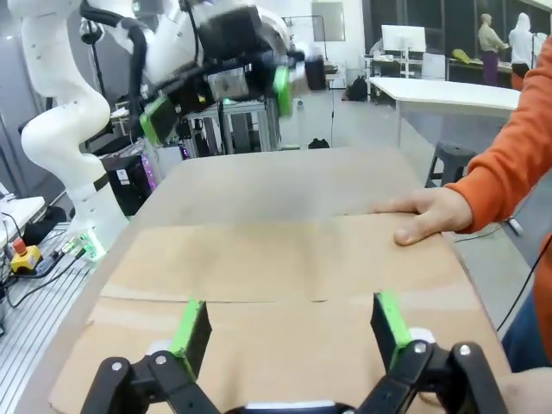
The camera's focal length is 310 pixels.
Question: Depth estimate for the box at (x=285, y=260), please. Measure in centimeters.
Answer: 29.8 cm.

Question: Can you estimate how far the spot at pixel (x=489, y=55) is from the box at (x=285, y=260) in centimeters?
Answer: 507.2 cm.

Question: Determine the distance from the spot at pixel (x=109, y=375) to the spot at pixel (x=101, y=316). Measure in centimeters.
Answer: 20.0 cm.

